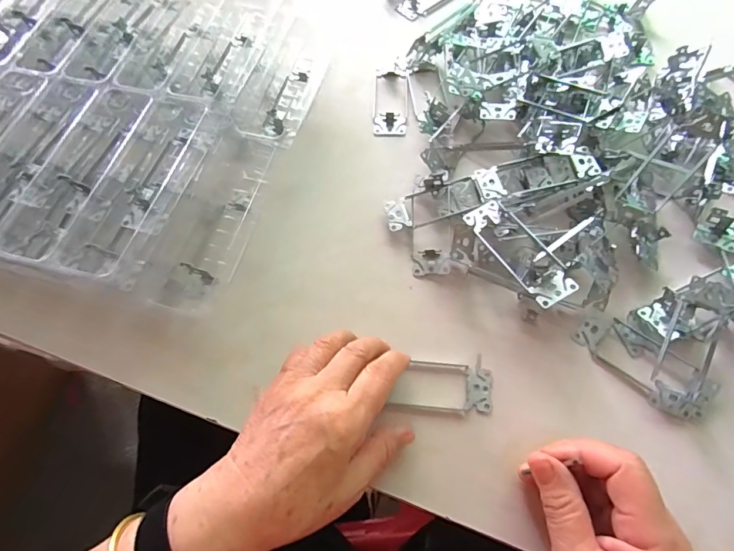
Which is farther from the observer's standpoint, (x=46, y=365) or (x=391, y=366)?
(x=46, y=365)

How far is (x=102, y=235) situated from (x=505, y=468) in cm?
35.9

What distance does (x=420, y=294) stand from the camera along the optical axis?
376mm

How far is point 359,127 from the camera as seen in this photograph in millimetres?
451

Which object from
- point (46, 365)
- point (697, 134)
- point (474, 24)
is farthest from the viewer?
point (46, 365)

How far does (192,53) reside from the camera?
40.0 centimetres

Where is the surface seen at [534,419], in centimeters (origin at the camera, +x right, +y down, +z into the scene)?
(12.8, 11.0, 32.7)

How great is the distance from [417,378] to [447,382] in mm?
24

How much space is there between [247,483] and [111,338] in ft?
0.698

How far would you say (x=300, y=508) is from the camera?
24.8 cm

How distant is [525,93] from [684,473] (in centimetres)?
35.1

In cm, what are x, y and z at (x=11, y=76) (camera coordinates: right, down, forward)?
(-33.0, -18.5, 39.6)

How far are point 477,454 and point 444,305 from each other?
12.1 cm

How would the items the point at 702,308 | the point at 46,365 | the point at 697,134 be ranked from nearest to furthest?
the point at 702,308 < the point at 697,134 < the point at 46,365

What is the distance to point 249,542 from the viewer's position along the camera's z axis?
0.240 m

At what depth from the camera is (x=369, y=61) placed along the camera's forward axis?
48.4cm

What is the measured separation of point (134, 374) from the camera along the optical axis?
1.181 feet

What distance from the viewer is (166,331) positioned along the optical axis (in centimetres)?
37.1

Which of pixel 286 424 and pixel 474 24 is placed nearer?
pixel 286 424

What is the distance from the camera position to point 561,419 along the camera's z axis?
12.73 inches

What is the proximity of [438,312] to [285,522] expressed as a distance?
7.79 inches

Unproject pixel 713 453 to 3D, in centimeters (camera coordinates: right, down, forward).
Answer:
(25.6, 13.2, 31.5)

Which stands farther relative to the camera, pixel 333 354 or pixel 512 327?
pixel 512 327
